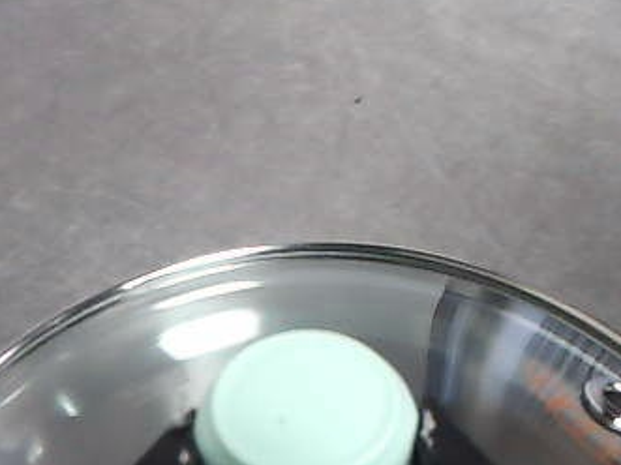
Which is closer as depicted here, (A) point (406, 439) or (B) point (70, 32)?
(A) point (406, 439)

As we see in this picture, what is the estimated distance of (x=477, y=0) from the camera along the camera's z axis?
572 millimetres

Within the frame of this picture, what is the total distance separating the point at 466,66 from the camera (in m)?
0.518

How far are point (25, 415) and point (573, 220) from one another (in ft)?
1.041

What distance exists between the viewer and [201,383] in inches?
6.89

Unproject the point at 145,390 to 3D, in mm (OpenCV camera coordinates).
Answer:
(-33, 32, 172)

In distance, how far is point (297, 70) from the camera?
517mm

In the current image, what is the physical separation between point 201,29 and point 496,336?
0.423m

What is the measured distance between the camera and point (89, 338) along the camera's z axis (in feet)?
0.569

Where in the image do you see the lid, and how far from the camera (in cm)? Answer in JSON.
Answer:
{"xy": [314, 439], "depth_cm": 10.2}

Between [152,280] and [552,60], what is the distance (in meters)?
0.402

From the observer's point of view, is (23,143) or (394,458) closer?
(394,458)

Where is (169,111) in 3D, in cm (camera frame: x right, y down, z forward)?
(-8.1, -7.0, 48.9)

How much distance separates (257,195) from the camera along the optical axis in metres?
0.435

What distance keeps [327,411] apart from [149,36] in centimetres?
47.7

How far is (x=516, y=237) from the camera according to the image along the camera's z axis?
41.1 cm

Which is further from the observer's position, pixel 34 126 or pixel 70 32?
pixel 70 32

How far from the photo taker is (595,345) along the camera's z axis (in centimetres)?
16.7
